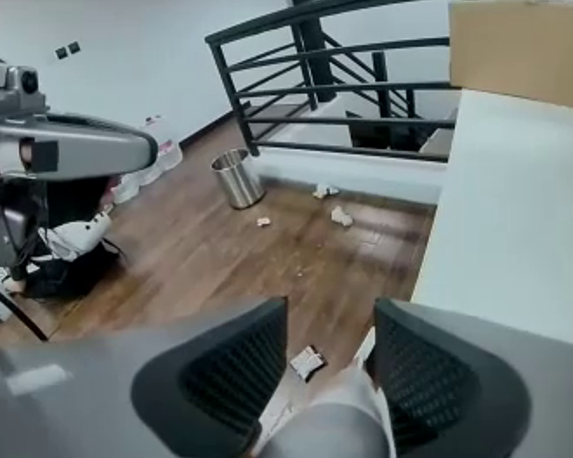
Question: What's the z-distance of point [204, 51] from the camera, in metres? Just the number.
Answer: 2.57

Question: Quick one: depth of point [349, 300], in metres? Just the number.
Answer: 0.99

Question: Checking: how far is point [247, 193] from my camera right now, in metres? Just the number.
Answer: 1.59

Question: distance camera point [162, 235]
Give it in metres. Just the number.
Answer: 1.71

